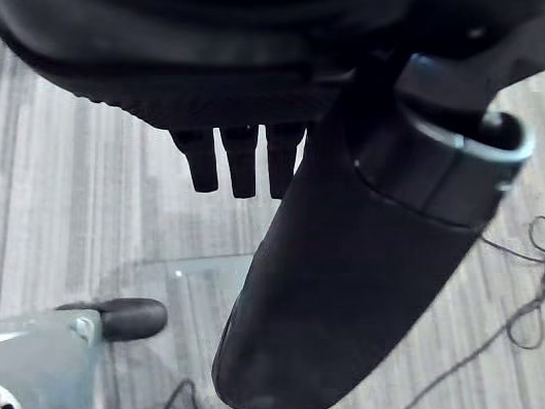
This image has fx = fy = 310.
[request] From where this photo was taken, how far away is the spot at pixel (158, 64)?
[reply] 55 mm.
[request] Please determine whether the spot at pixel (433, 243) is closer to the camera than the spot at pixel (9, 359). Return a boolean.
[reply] True
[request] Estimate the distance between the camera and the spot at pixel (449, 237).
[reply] 68 mm.
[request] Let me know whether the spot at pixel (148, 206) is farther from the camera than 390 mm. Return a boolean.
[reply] True
